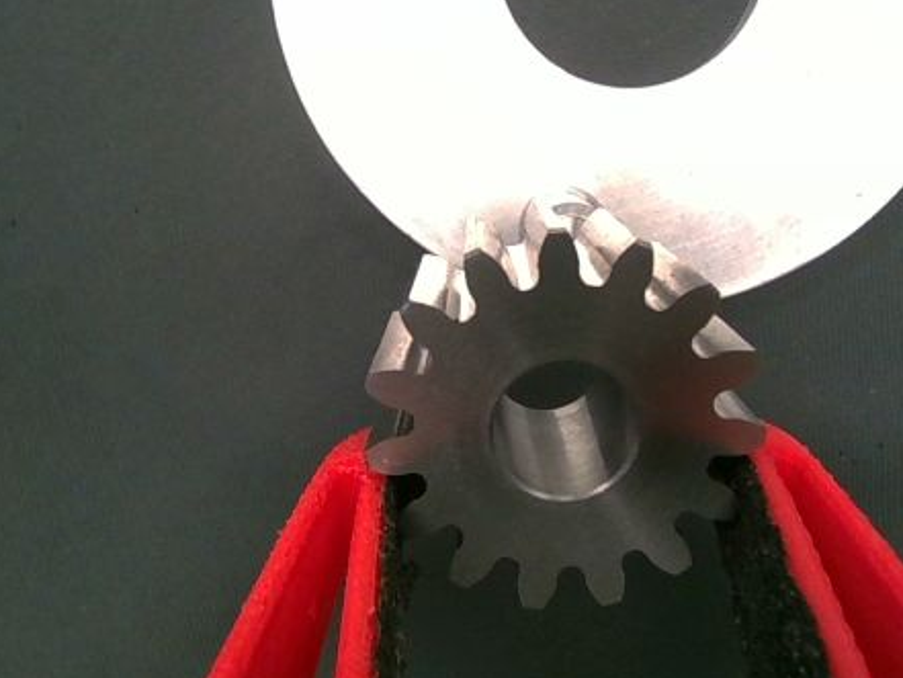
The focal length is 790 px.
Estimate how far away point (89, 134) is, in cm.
16.0
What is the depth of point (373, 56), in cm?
14.9
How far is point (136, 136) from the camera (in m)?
0.159
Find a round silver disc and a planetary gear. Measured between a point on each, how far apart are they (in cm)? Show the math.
Round silver disc: at (750, 162), depth ≈ 14.9 cm
Planetary gear: at (576, 431), depth ≈ 9.4 cm
Difference in the image plane ≈ 5.5 cm
Depth difference = 14.9 - 9.4 = 5.5 cm
Straight-line distance = sqrt(difference in the image plane^2 + depth difference^2) = sqrt(5.5^2 + 5.5^2) = 7.8 cm
